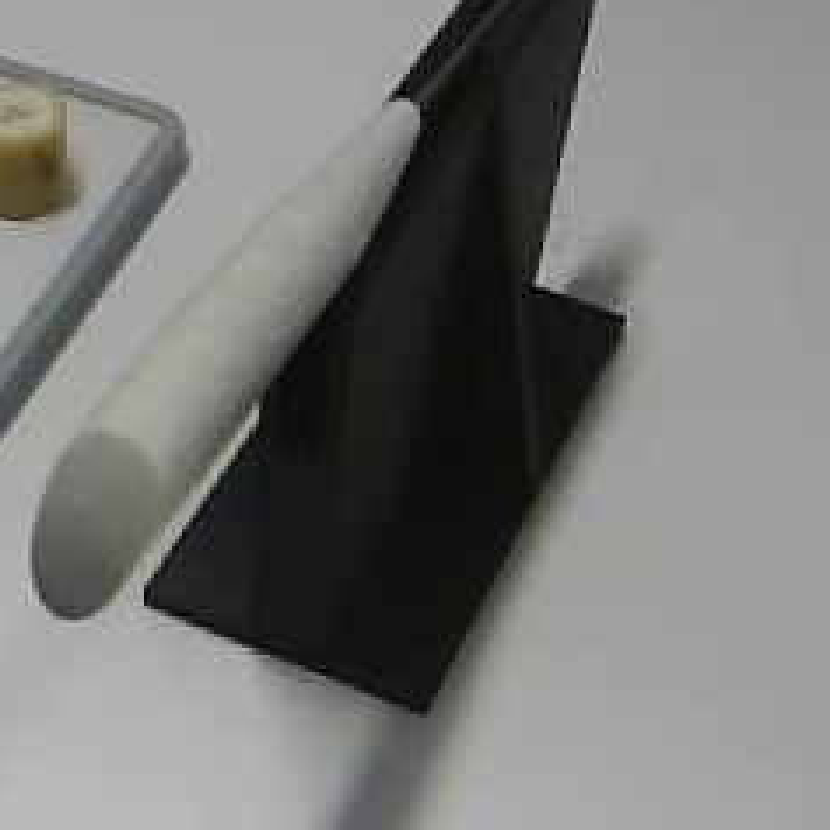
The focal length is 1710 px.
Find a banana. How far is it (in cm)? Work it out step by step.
Position in the image: (19, 120)
Edge pixels: (14, 85), (14, 215)
Apparent span = 215 − 85 = 130 px
Physical span ≈ 3.8 cm
Distance = focal length × physical span / apparent span = 1710 × 3.8 / 130 = 50.0 cm
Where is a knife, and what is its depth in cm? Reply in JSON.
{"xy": [190, 383], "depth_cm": 27.0}
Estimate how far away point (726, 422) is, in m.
0.481
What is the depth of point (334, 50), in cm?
57.0
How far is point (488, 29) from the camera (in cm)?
37.1
